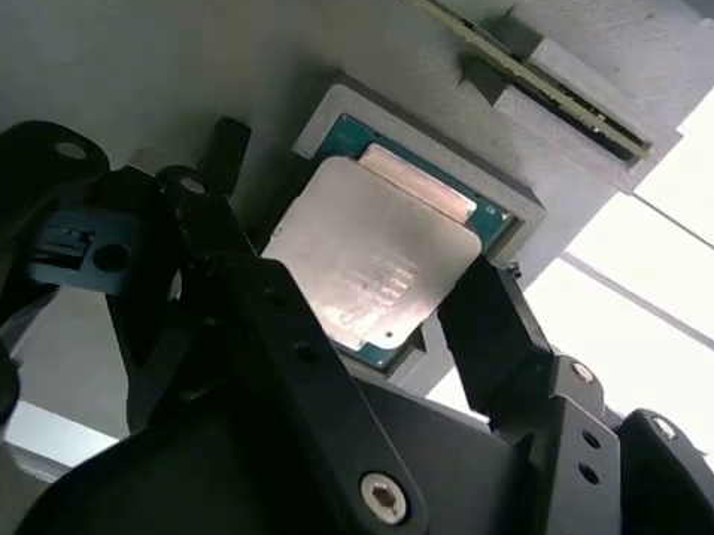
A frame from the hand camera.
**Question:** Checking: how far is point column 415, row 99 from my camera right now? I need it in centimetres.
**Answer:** 13.1 cm

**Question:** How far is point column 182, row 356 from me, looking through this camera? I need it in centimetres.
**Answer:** 9.5 cm

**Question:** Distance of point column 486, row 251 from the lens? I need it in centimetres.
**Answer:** 14.1 cm

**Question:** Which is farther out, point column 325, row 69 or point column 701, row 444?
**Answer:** point column 701, row 444

